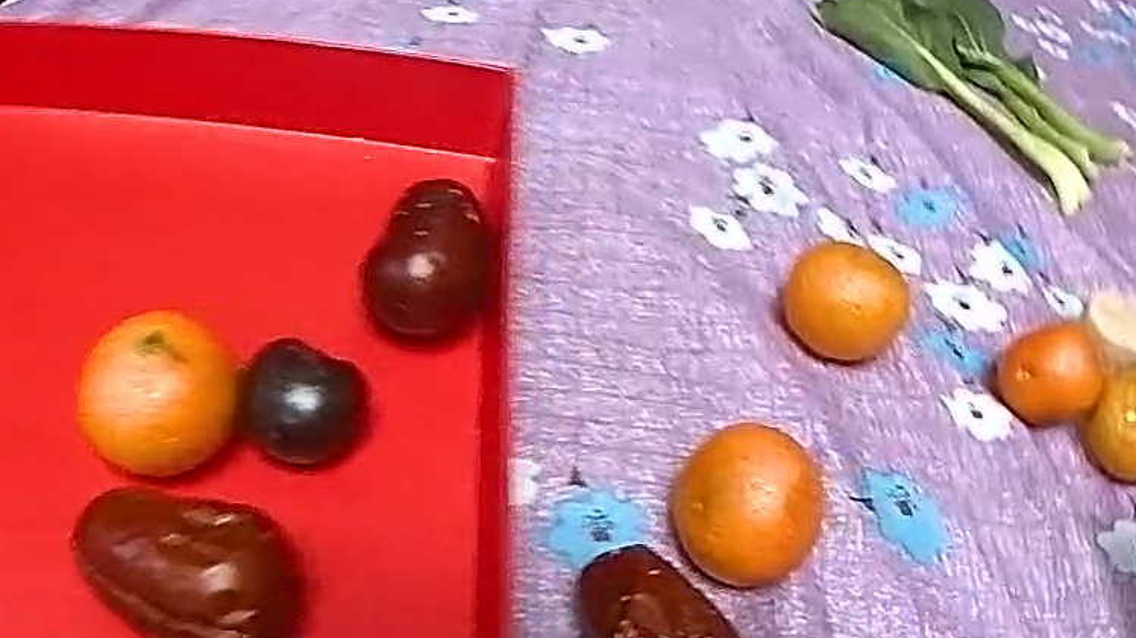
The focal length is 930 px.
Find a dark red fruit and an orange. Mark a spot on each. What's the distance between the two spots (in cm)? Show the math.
Dark red fruit: pixel (431, 264), depth ≈ 21.5 cm
Orange: pixel (750, 503), depth ≈ 19.0 cm
Offset in the image plane ≈ 8.9 cm
Depth offset = 21.5 − 19.0 = 2.5 cm
Straight-line distance = √(offset in the image plane² + depth offset²) = √(8.9² + 2.5²) = 9.2 cm
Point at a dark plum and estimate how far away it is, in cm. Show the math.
Position in the image: (302, 400)
Edge pixels: (298, 469), (313, 347)
Apparent span = √((313 − 298)² + (469 − 347)²) = 123 px
Real span ≈ 2.7 cm
Depth = focal length × real span ÷ apparent span = 930 × 2.7 ÷ 123 = 20.4 cm
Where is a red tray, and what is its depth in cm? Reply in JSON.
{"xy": [178, 56], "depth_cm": 25.1}
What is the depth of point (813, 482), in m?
0.198
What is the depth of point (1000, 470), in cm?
24.9
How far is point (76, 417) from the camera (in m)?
0.191
